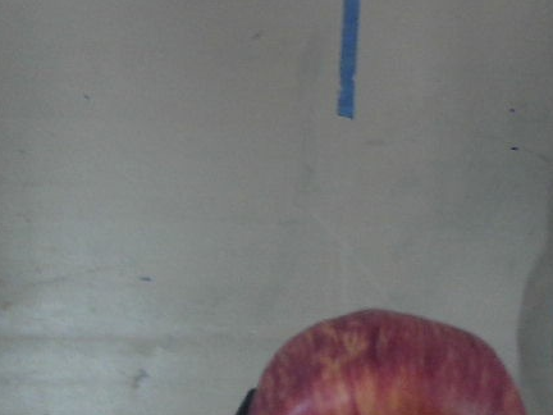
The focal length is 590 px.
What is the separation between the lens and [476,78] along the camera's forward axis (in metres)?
0.353

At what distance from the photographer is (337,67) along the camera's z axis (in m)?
0.350

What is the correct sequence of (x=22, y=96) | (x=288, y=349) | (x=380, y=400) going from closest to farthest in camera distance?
(x=380, y=400) < (x=288, y=349) < (x=22, y=96)

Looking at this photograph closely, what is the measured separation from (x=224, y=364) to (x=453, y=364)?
268 millimetres

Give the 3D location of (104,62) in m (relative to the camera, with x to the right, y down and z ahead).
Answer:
(-0.098, -0.083, 0.346)

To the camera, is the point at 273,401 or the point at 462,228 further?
the point at 462,228

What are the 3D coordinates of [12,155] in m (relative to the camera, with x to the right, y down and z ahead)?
(-0.149, -0.029, 0.348)

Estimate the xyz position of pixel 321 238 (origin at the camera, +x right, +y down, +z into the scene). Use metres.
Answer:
(0.027, 0.019, 0.357)

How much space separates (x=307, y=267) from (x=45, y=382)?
0.166 meters

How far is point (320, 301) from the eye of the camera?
359 mm

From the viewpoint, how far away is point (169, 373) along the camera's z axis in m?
0.359

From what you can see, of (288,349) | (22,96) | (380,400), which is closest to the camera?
(380,400)

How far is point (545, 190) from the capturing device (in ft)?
1.179

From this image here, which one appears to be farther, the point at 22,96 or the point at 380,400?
the point at 22,96

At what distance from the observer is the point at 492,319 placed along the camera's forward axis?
1.193ft

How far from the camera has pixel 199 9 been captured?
13.60 inches

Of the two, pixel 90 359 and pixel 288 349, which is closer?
pixel 288 349

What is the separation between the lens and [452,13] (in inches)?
13.78

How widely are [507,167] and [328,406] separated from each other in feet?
0.964

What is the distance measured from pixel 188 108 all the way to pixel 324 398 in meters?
0.268

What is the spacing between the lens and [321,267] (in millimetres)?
358

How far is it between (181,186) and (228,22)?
0.099 m

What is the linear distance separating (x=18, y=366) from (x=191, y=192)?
141 mm
